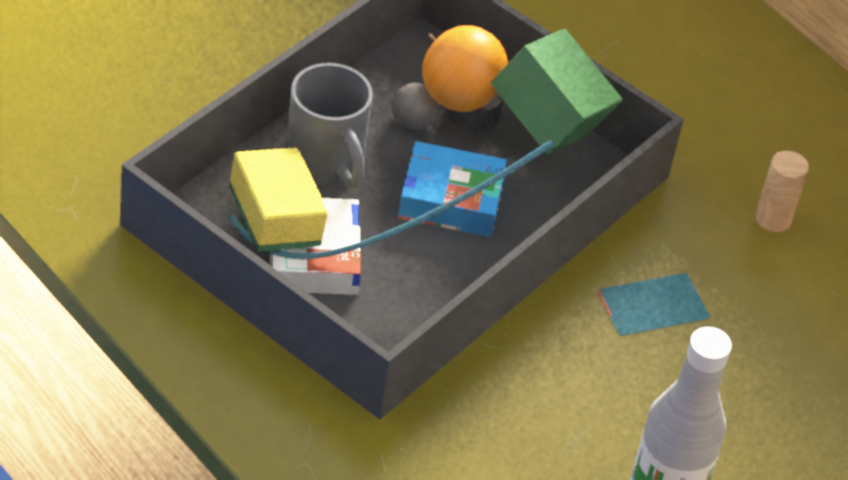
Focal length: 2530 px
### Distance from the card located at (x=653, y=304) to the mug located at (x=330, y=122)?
About 0.32 m.

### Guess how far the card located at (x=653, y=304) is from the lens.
About 2.19 m.

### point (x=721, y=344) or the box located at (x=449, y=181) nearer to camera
Point (x=721, y=344).

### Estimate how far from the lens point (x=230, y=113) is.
About 2.22 m.

